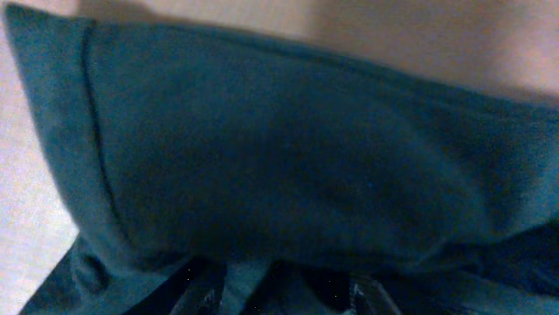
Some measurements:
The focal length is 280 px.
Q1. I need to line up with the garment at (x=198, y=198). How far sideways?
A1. 1.0 inches left

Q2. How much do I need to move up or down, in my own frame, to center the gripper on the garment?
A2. 0.8 inches up

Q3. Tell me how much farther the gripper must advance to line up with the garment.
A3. 0.2 inches

